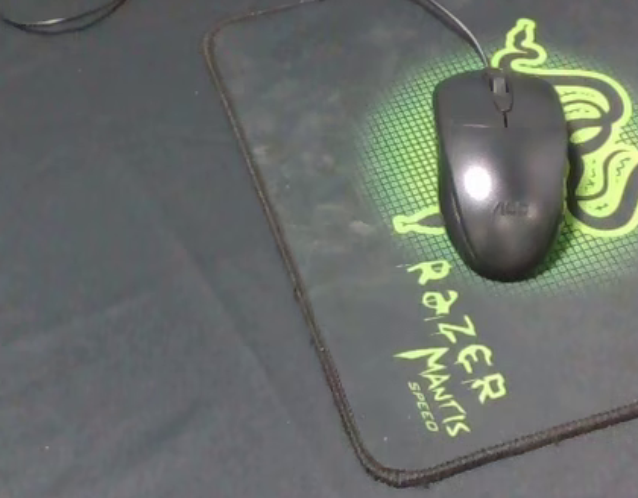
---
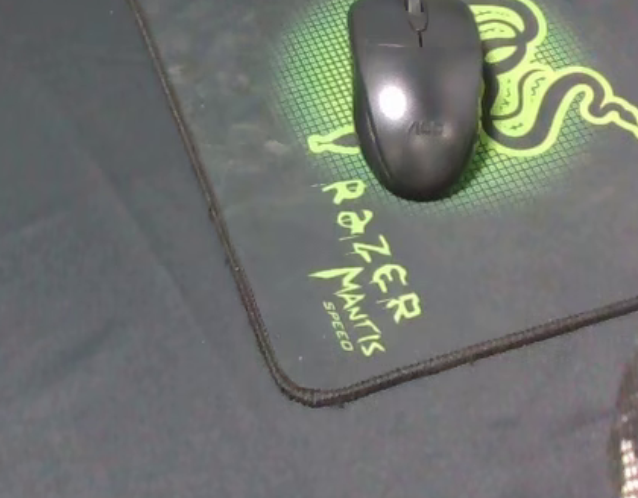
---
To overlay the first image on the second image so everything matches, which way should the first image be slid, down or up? Up
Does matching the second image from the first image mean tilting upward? No
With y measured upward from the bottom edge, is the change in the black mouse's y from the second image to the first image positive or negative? Negative
